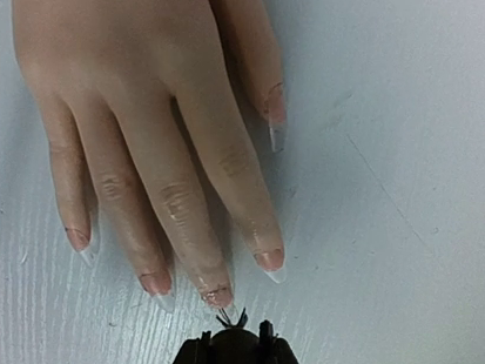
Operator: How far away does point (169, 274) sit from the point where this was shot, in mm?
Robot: around 148 millimeters
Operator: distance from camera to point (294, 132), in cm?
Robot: around 15.3 centimeters
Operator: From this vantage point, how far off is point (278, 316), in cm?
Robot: around 16.2 centimeters
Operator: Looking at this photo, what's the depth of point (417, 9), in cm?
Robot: around 15.3 centimeters
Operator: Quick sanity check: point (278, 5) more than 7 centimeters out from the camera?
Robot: yes
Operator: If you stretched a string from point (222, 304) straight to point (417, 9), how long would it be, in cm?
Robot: around 14.6 centimeters
